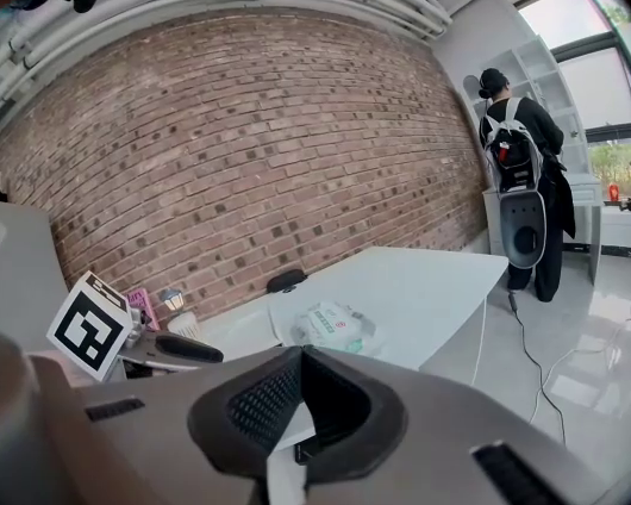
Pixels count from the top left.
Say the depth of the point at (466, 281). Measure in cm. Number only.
35.2

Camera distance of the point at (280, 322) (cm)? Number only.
47.6

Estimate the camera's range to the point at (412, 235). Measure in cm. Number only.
105.9

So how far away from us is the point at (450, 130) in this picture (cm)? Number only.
126.3

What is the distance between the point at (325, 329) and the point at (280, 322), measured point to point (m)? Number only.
0.217

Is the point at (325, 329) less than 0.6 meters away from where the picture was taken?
Yes.

